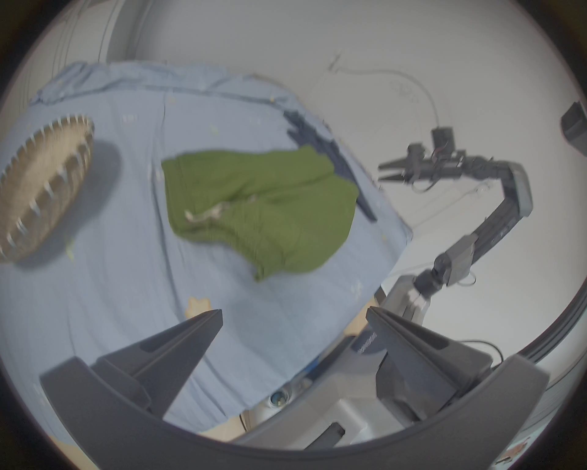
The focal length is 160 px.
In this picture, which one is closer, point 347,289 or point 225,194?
point 225,194

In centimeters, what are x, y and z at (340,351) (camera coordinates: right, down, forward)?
(8.6, 21.6, 24.5)

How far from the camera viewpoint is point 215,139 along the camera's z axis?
0.341m

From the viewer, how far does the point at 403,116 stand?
0.669m

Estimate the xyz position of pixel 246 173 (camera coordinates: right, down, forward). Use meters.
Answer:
(-0.090, -0.116, 0.283)

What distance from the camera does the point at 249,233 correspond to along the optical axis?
0.189m

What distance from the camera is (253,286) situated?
0.223 meters

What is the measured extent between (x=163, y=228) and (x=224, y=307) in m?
0.143

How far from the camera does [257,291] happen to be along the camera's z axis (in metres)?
0.222

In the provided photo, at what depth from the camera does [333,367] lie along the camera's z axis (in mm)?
206

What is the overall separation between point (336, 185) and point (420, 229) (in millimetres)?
636

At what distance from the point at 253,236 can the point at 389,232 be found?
2.105ft

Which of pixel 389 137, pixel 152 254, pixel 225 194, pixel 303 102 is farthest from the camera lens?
pixel 303 102

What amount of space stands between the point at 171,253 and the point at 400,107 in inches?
47.59

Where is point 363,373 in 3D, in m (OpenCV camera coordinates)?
(0.102, 0.206, 0.174)

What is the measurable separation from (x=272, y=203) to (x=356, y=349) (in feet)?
1.008

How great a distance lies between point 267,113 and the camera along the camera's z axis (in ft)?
1.997

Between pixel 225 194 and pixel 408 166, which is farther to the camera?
pixel 408 166

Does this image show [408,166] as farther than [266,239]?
Yes

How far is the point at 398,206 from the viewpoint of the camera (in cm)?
82.5

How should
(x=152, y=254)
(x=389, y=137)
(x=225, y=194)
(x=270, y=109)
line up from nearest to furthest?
(x=152, y=254) → (x=225, y=194) → (x=270, y=109) → (x=389, y=137)

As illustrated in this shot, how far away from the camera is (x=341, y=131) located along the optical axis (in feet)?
3.261

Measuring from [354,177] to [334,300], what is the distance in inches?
23.31
